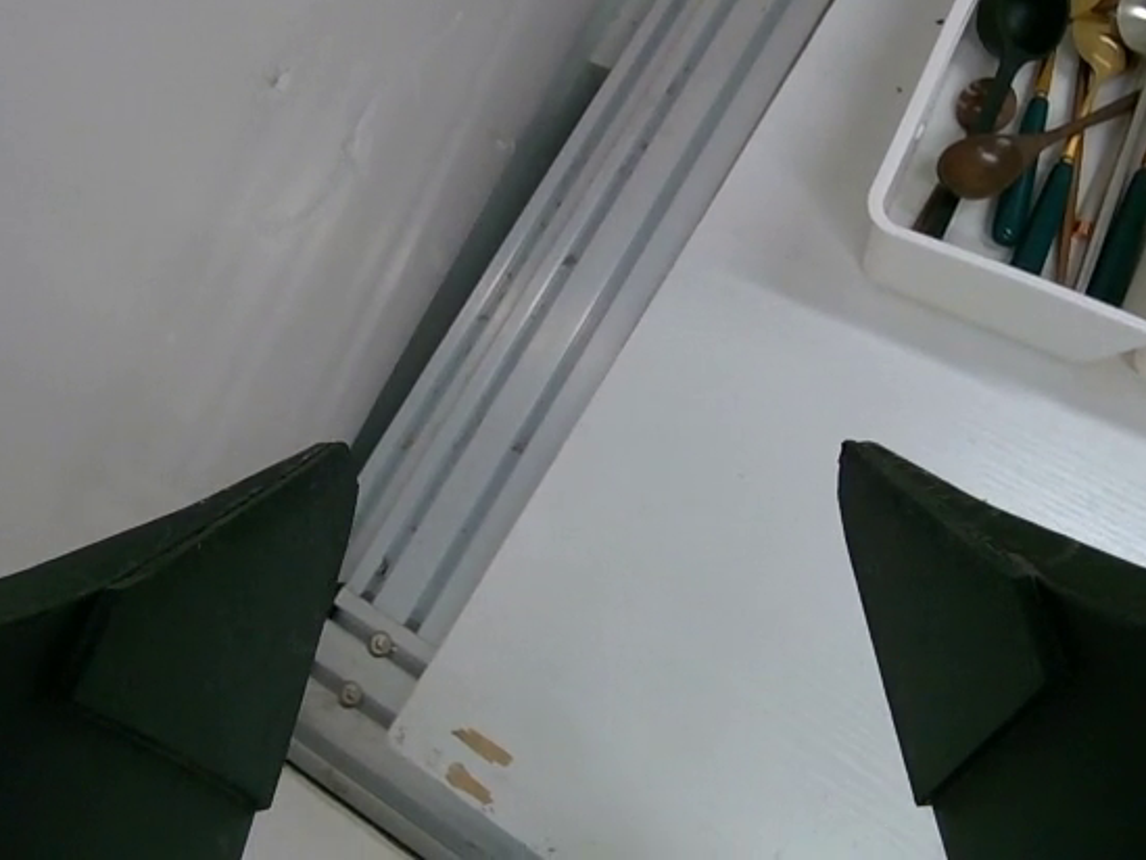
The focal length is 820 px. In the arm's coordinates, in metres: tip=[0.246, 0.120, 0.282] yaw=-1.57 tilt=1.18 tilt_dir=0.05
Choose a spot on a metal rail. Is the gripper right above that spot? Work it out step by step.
Metal rail: pixel (577, 299)
Where the gripper would land: (671, 554)
Gap right in the image ~ -0.052 m
Gap up in the image ~ 0.144 m
Image right, in the arm's axes = (cos(yaw), sin(yaw)) = (cos(-1.57), sin(-1.57)) = (0.001, -1.000)
Image up, in the arm's axes = (-sin(yaw), cos(yaw)) = (1.000, 0.001)
Move = gap right * image right + gap up * image up = -0.052 * (0.001, -1.000) + 0.144 * (1.000, 0.001) = (0.144, 0.052) m
Goal = tip + move = (0.246, 0.120) + (0.144, 0.052) = (0.390, 0.172) m
Distance to move = sqrt(0.144**2 + 0.052**2) = 0.153 m
Lined up (within 0.02 m)? 0.153 >= 0.02, so no
